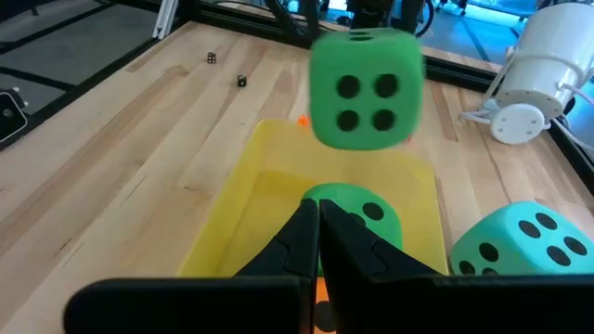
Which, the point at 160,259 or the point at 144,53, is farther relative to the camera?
the point at 144,53

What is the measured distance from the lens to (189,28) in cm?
61.7

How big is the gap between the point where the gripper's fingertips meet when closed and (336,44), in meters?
0.139

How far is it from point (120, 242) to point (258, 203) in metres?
0.133

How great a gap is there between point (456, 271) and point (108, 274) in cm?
31.7

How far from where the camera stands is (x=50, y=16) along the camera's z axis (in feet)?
7.850

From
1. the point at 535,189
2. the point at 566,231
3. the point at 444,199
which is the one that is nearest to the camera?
the point at 566,231

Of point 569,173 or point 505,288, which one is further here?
point 569,173

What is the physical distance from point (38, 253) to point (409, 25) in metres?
0.352

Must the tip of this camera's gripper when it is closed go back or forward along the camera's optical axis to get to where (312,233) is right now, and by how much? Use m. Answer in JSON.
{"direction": "back", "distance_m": 0.031}

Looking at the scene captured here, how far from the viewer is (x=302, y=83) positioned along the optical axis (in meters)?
0.525

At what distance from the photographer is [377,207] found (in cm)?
23.8

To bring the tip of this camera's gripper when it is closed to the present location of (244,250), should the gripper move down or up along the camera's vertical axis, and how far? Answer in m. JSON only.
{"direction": "down", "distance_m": 0.059}

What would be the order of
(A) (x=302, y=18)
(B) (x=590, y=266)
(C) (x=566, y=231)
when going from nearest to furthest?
(B) (x=590, y=266)
(C) (x=566, y=231)
(A) (x=302, y=18)

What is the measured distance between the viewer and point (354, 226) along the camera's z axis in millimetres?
82

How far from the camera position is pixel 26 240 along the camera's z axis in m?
0.258

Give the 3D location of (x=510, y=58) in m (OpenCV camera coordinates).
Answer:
(0.351, -0.175, 0.485)

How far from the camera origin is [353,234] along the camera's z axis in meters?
0.077

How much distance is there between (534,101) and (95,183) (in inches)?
23.48

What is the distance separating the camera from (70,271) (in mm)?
247

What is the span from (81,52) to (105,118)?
2203 mm

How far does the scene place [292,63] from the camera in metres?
0.575

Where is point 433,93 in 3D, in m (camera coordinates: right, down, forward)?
(0.270, -0.142, 0.578)

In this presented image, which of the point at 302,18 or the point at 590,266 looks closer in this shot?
the point at 590,266

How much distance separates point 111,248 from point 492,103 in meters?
0.589

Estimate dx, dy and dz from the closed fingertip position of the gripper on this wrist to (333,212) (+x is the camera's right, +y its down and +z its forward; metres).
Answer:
(0.002, -0.005, -0.017)

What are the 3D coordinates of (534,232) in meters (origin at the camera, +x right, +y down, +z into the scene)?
(0.201, 0.054, 0.249)
